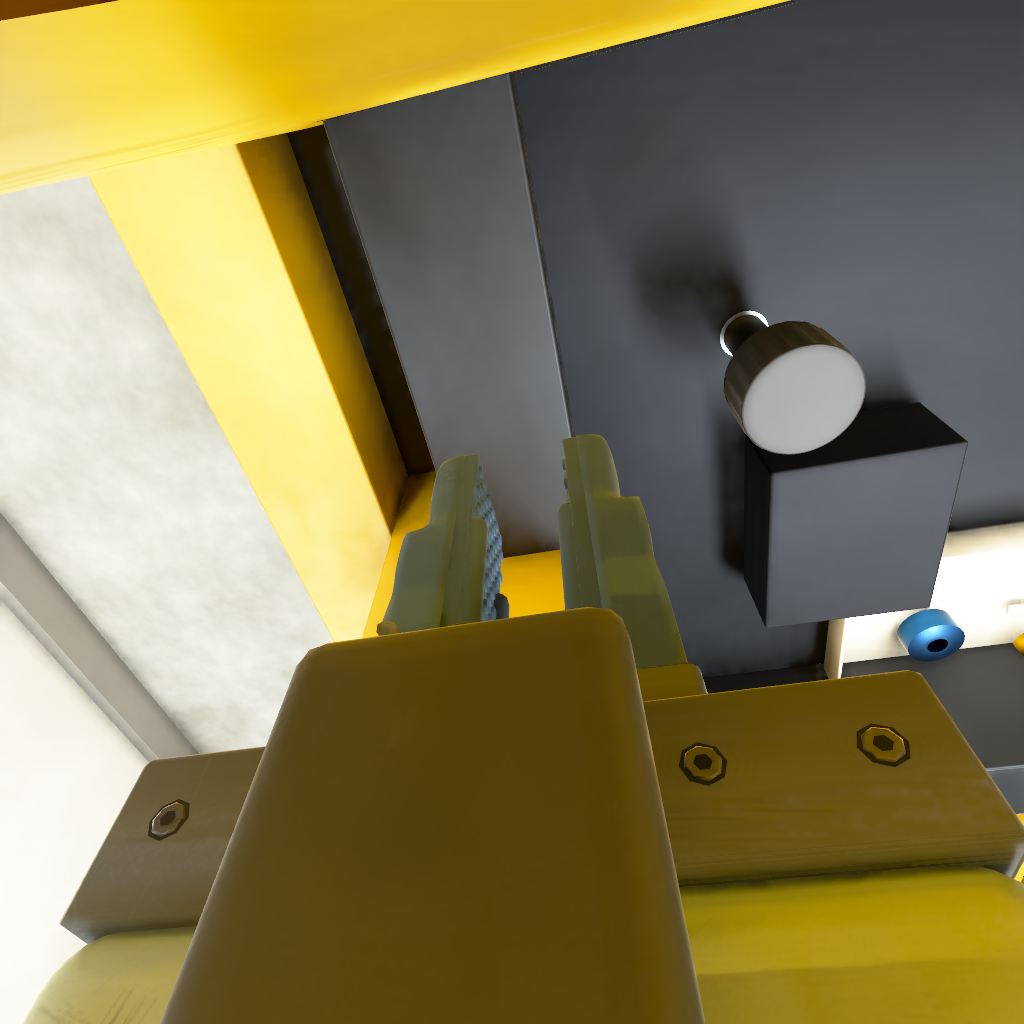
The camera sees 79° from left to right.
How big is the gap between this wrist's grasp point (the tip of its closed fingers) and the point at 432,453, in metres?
0.15

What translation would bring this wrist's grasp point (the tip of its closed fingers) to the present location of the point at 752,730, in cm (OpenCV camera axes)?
(2.1, 2.9, -9.2)

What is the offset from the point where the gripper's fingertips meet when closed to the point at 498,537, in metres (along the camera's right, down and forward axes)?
(-0.008, 0.012, 0.002)

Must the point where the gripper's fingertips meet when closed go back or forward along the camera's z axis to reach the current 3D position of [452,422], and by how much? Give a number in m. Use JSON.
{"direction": "forward", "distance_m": 0.133}

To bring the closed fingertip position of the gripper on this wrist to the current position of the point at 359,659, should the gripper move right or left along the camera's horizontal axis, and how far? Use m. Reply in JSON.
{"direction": "left", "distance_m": 0.018}

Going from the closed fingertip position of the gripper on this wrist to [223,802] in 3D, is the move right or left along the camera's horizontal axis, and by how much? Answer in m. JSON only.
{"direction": "left", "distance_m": 0.038}

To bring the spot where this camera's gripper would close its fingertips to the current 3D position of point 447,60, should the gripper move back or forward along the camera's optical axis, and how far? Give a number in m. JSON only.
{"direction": "back", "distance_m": 0.095}

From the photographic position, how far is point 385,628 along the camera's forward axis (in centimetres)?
6.1

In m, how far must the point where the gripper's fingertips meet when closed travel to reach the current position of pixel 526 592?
0.16

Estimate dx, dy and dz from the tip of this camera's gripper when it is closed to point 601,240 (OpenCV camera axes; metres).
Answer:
(0.041, -0.133, 0.156)

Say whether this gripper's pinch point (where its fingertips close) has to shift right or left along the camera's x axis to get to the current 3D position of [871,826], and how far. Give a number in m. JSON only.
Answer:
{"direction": "right", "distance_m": 0.028}

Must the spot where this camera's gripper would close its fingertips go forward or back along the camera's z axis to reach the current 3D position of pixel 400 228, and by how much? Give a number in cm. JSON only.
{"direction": "forward", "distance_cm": 8.5}

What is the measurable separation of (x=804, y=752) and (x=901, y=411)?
360mm

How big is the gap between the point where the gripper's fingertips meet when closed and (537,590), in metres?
0.16

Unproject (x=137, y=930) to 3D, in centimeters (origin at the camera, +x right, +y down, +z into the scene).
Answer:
(-3.9, 4.4, 6.5)

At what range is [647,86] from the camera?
0.909ft

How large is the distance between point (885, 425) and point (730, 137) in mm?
176

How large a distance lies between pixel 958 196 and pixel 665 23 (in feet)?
0.89

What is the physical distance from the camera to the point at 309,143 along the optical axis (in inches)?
12.69

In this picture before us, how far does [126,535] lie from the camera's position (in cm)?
156.3
